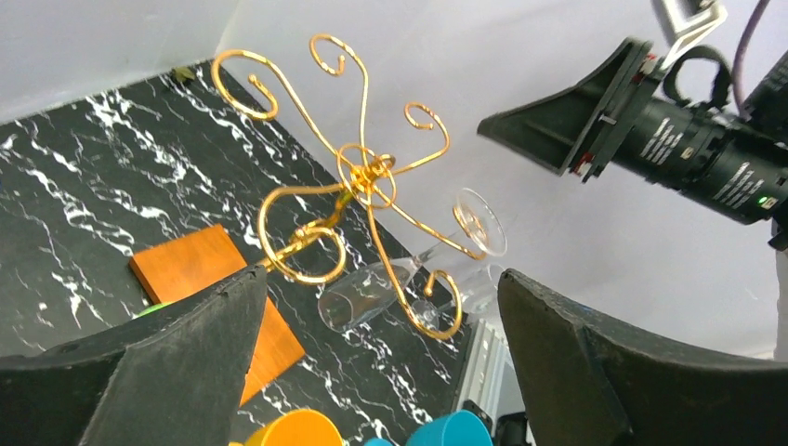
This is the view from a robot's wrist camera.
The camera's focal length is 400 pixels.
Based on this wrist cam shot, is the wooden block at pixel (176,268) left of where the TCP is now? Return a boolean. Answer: true
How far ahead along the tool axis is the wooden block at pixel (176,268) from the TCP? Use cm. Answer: 18.6 centimetres
